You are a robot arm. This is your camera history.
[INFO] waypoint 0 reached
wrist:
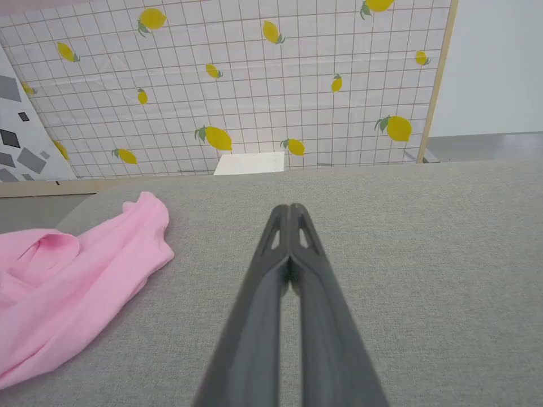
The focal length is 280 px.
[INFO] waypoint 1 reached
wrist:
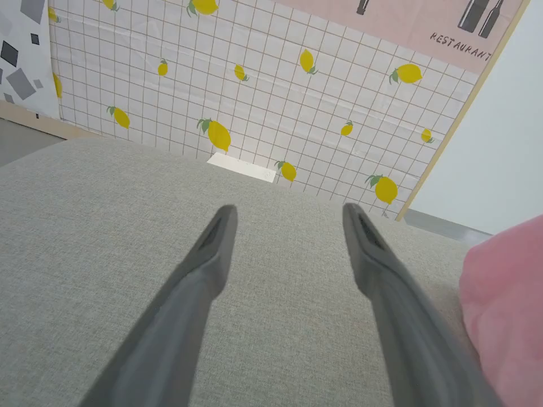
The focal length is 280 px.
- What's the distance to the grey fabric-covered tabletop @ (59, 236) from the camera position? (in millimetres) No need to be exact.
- 241 mm
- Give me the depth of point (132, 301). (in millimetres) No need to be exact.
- 209 mm
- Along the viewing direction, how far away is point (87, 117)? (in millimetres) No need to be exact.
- 940 mm
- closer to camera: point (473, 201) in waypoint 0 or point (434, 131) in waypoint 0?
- Point (473, 201) in waypoint 0
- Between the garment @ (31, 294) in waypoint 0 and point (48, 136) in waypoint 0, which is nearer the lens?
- The garment @ (31, 294) in waypoint 0
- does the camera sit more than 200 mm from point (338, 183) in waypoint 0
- Yep
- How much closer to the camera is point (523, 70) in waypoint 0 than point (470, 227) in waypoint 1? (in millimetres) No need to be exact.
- 257 mm
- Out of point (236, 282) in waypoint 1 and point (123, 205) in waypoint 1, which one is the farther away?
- Point (123, 205) in waypoint 1
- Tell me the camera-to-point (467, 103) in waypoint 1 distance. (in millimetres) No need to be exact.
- 742 mm
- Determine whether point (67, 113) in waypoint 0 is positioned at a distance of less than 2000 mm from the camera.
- Yep
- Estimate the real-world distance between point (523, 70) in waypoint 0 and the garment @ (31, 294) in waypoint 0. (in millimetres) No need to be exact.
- 1355 mm
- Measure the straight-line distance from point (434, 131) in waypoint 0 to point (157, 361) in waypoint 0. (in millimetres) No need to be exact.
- 1155 mm
